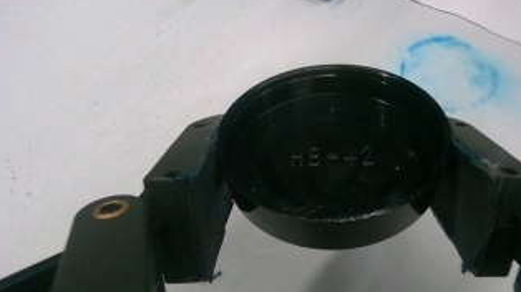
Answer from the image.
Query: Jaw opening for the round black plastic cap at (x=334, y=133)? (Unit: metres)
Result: 0.058 m
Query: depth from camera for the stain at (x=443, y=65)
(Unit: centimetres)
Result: 17.7 cm
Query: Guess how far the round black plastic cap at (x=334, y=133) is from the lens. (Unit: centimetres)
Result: 10.6 cm
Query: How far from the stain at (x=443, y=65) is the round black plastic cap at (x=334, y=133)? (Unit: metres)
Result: 0.101 m
